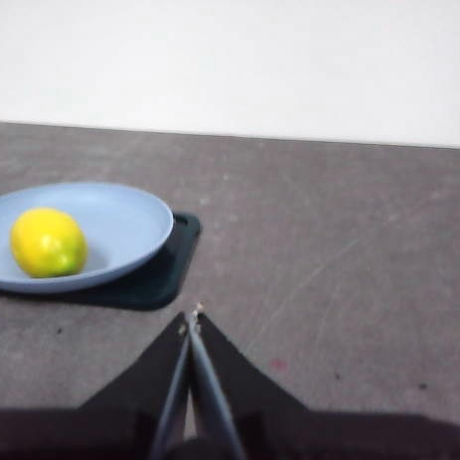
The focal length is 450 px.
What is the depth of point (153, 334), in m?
0.331
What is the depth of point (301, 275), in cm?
39.9
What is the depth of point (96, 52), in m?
0.754
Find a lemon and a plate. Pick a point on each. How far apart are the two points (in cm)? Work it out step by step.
Lemon: at (49, 247), depth ≈ 34.6 cm
Plate: at (124, 221), depth ≈ 46.0 cm
Offset in the image plane ≈ 4.8 cm
Depth offset = 46.0 - 34.6 = 11.4 cm
Total distance = sqrt(offset in the image plane^2 + depth offset^2) = sqrt(4.8^2 + 11.4^2) = 12.4 cm
